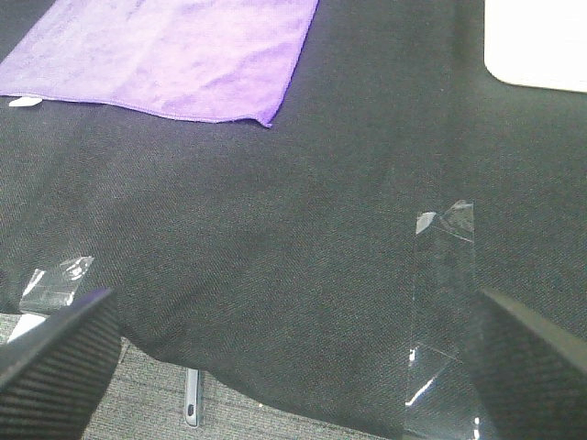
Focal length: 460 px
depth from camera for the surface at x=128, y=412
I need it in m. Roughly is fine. That's 0.87 m.
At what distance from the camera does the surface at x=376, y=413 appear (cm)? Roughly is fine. Its depth is about 30 cm.
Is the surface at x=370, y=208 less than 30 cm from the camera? No.
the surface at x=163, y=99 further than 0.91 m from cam No.
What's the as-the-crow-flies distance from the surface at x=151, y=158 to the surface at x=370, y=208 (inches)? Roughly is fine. I'd say 8 in.
